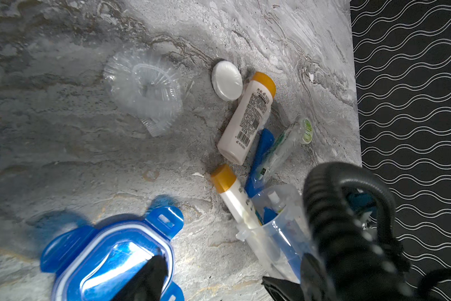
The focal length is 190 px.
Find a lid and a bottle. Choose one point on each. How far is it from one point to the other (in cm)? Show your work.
Lid: at (227, 80), depth ≈ 23.4 cm
Bottle: at (253, 111), depth ≈ 24.6 cm
Difference in the image plane ≈ 4.7 cm
Depth difference = 24.6 − 23.4 = 1.2 cm
Straight-line distance = √(difference in the image plane² + depth difference²) = √(4.7² + 1.2²) = 4.9 cm
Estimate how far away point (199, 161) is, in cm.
21.1
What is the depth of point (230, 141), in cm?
22.7
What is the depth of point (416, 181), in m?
0.523
